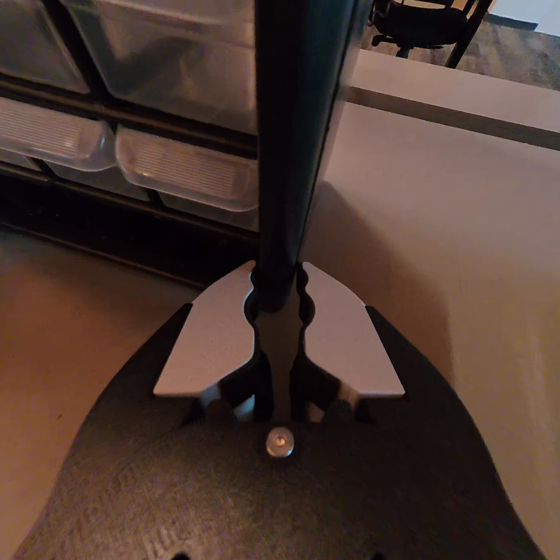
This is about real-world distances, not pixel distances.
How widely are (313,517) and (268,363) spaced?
0.361 feet

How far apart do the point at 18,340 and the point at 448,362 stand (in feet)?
0.901

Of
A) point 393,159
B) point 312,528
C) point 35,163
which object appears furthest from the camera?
point 393,159

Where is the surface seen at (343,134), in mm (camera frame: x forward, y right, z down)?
(279, 75, -172)

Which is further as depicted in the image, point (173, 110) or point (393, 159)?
point (393, 159)

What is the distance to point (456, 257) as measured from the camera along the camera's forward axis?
0.200 metres

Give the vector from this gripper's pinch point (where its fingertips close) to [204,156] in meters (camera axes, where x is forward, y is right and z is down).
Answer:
(-0.068, -0.024, -0.032)

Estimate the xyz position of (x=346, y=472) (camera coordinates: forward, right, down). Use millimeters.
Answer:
(46, 13, 37)

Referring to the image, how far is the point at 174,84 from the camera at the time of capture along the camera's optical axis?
65 millimetres

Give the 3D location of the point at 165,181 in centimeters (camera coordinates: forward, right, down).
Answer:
(7.9, -3.9, -3.3)

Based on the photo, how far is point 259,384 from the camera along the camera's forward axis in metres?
0.142

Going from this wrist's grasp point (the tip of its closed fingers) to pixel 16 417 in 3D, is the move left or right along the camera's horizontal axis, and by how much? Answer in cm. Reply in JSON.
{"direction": "left", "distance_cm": 14.2}

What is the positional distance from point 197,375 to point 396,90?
45.3 cm

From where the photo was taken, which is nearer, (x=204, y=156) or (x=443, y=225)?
(x=204, y=156)

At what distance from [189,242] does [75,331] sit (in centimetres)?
9.5

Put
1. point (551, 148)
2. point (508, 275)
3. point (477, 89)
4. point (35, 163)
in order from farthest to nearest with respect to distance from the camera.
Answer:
1. point (477, 89)
2. point (551, 148)
3. point (508, 275)
4. point (35, 163)

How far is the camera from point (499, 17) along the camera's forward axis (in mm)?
2845

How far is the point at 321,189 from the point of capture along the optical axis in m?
0.230

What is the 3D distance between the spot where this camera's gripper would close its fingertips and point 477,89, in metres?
0.468

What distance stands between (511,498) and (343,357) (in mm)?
146

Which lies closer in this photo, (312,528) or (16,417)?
(312,528)

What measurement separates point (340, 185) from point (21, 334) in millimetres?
272

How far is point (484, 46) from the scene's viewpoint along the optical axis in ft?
8.130

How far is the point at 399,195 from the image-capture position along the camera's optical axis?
0.766 ft

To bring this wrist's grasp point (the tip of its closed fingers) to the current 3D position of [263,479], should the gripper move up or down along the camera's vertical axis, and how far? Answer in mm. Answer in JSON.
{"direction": "down", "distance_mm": 46}

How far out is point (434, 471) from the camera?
0.046 meters

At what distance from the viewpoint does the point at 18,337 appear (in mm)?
146
